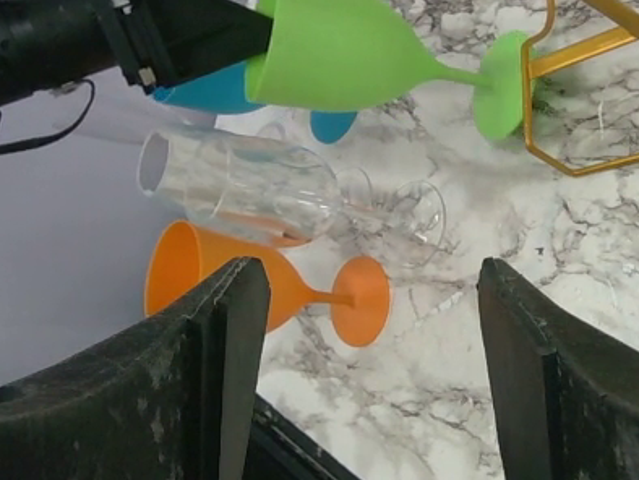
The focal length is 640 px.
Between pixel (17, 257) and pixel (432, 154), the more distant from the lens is pixel (17, 257).
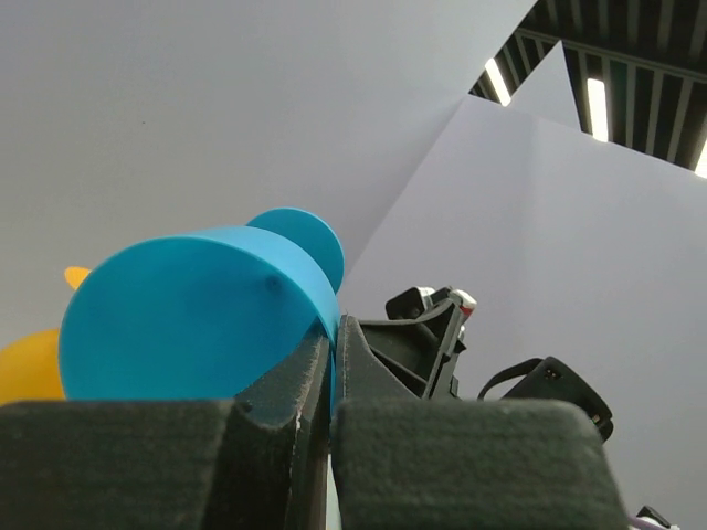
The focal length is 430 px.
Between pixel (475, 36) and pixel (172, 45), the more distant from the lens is pixel (475, 36).
